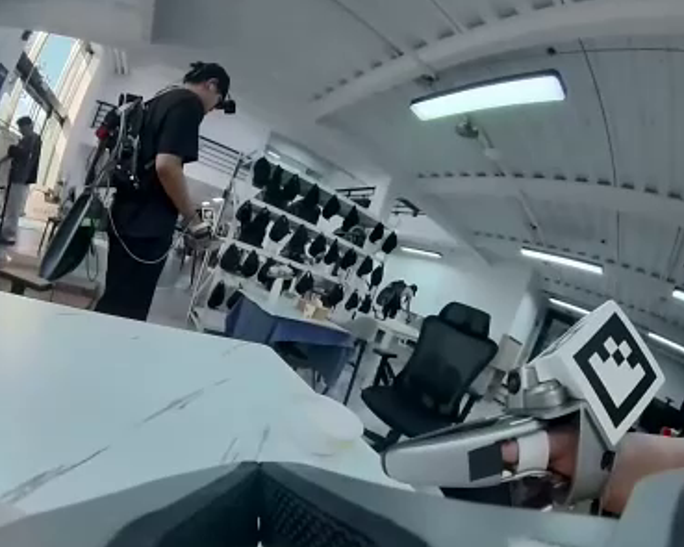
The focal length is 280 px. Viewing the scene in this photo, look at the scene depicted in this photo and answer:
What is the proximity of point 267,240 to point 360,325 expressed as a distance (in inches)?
48.06

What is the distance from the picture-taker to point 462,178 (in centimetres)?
389.2

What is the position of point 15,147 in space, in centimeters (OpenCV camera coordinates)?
(-332.4, -165.4, 166.9)

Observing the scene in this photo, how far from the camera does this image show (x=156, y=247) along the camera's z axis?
3.135ft

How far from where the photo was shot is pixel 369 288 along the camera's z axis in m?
3.587

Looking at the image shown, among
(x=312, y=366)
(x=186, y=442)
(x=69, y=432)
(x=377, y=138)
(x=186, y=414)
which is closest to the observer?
(x=69, y=432)

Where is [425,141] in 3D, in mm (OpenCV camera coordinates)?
(1037, -1564, 3406)

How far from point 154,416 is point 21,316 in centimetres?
30.5

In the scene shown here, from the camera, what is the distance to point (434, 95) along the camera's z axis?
2.118 metres

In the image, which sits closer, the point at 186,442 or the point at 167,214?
the point at 186,442

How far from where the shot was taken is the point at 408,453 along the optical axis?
6.60 inches

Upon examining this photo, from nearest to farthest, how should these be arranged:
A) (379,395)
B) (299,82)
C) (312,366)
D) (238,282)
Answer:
(379,395), (312,366), (238,282), (299,82)

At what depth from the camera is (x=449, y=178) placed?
13.250 feet

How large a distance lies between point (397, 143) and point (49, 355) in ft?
13.136

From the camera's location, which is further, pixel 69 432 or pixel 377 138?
pixel 377 138

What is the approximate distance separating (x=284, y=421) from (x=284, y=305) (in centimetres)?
178.2

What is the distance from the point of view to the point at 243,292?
2.107 m

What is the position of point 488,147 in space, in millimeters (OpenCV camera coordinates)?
(1383, -1166, 2576)

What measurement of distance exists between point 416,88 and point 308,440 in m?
3.026

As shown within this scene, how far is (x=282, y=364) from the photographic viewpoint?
0.575m

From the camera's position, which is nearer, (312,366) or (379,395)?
(379,395)

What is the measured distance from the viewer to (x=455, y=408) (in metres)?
1.665

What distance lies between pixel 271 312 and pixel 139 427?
149.1 cm
